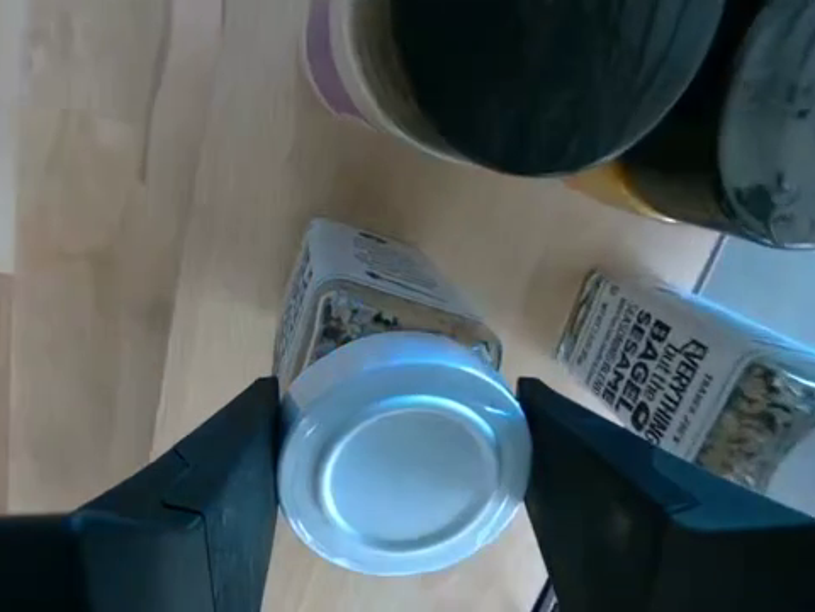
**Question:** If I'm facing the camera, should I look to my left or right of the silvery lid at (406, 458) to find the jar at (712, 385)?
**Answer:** left

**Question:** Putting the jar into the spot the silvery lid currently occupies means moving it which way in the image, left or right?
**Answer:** left

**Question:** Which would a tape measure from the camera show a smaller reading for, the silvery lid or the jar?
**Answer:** the silvery lid

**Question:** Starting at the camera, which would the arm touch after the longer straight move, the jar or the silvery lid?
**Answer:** the jar

